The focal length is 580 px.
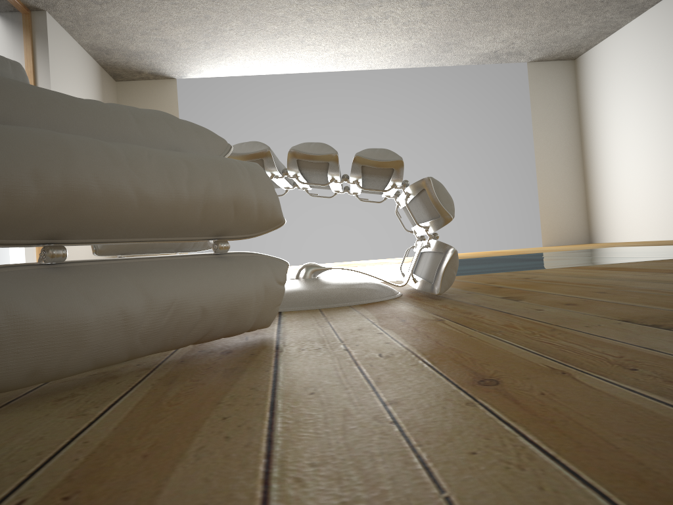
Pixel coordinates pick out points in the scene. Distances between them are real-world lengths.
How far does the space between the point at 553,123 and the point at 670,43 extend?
6.39 ft

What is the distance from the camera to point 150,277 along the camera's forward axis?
2.44 ft

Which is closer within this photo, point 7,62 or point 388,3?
point 7,62

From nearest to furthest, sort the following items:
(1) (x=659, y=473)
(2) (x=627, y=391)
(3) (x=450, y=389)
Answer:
(1) (x=659, y=473), (2) (x=627, y=391), (3) (x=450, y=389)

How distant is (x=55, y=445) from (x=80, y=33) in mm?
6092

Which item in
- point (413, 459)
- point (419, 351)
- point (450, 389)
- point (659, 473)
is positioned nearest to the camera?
point (659, 473)

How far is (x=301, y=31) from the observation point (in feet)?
19.9

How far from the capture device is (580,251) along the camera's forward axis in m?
4.47

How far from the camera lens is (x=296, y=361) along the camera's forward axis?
0.74m

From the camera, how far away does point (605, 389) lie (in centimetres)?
50

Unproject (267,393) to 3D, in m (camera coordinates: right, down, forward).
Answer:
(-0.07, 0.16, 0.58)

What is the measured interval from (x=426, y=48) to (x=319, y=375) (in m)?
6.76

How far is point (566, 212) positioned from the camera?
7.68 m

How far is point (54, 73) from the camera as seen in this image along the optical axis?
17.2 feet

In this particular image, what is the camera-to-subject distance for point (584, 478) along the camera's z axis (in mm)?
321

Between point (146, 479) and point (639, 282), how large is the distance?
1.43 m

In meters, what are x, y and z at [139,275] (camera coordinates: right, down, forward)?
(-0.25, 0.05, 0.73)

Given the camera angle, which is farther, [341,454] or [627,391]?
[627,391]

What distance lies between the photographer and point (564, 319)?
93 cm

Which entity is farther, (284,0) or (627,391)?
(284,0)

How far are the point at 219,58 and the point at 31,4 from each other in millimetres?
2120

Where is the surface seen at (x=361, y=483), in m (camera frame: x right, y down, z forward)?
(0.01, 0.14, 0.34)

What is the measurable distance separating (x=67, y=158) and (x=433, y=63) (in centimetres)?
730
